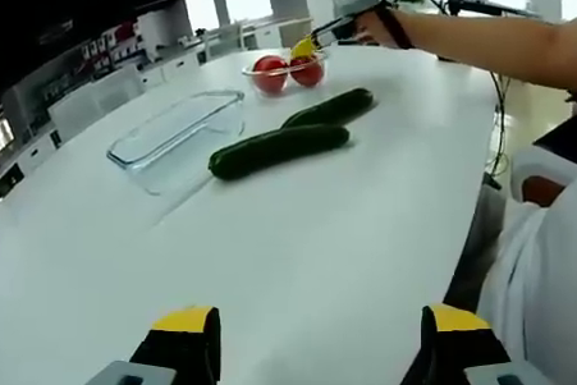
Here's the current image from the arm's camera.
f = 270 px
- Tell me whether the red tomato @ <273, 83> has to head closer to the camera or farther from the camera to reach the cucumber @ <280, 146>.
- Closer.
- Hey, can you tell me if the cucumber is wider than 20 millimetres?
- Yes.
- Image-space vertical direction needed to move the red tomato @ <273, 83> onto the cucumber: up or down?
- Down.
